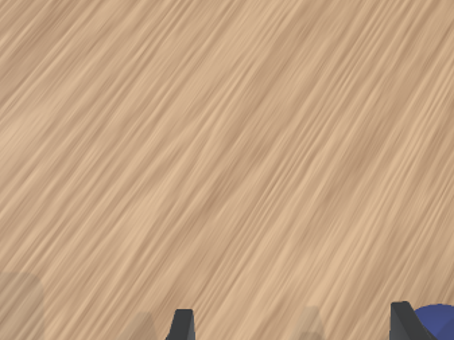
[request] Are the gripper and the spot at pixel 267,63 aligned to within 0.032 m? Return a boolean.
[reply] False
